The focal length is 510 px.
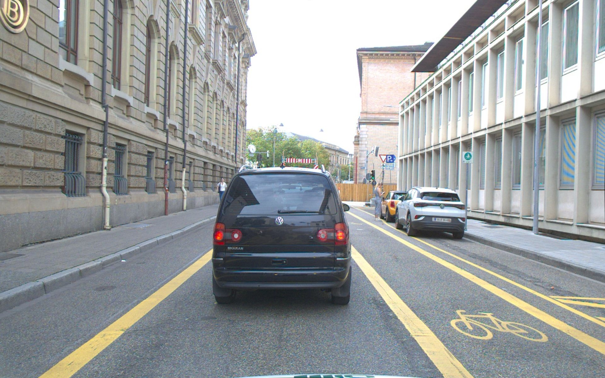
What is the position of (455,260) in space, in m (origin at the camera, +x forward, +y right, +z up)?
(11.37, 3.30, -1.58)

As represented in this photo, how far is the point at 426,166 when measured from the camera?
3514cm

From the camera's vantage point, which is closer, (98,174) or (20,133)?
(20,133)

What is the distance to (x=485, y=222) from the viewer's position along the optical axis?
2219 centimetres

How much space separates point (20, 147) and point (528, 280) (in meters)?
10.2

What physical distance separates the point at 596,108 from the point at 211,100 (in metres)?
23.9

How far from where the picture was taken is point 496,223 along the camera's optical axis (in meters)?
21.9

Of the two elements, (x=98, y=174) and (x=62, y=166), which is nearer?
(x=62, y=166)

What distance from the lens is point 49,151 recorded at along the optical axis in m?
11.7

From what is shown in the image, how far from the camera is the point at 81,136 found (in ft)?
45.5

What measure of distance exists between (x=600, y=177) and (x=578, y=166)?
2.29ft

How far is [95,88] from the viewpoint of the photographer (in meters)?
14.3

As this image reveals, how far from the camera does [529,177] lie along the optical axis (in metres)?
19.5

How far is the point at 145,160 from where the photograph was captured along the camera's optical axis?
749 inches

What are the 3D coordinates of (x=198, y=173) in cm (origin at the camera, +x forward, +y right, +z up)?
(2986, -639, 68)

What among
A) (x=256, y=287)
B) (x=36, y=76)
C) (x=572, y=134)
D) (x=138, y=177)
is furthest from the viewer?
(x=138, y=177)

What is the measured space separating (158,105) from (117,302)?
15.7 metres

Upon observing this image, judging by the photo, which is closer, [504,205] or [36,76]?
[36,76]

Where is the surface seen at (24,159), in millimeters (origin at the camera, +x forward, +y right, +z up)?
(10471, -5826, 510)

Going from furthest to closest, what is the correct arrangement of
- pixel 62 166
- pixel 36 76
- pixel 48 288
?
pixel 62 166
pixel 36 76
pixel 48 288

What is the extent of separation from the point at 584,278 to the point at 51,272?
9449mm

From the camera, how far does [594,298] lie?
7726mm

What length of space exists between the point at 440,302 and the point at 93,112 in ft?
35.6
